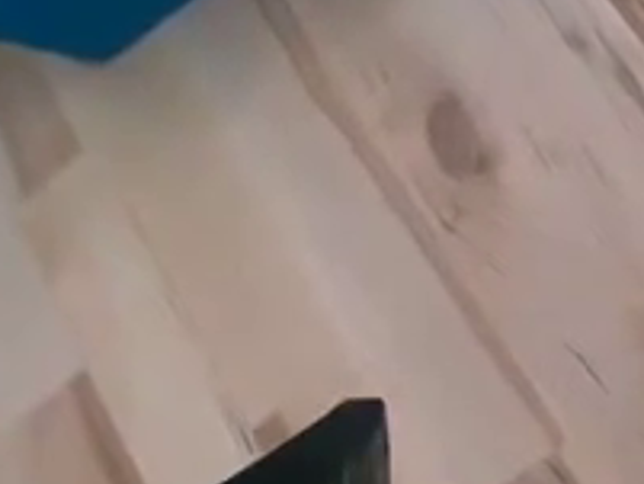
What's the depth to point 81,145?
About 16.1 inches.

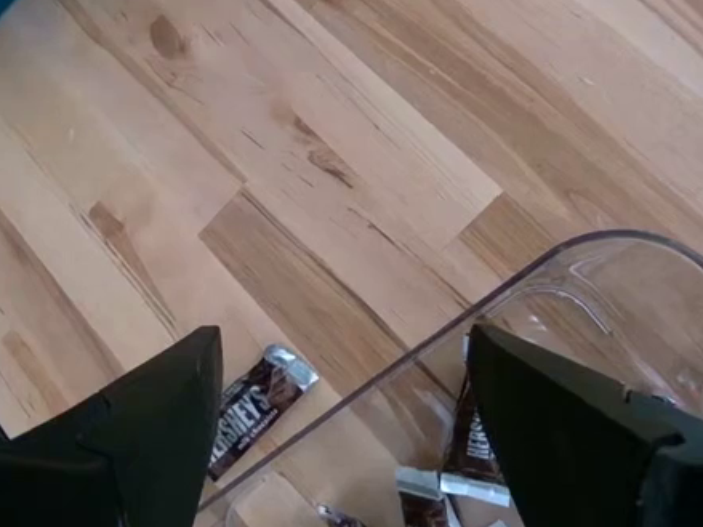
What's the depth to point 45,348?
About 12.1 inches.

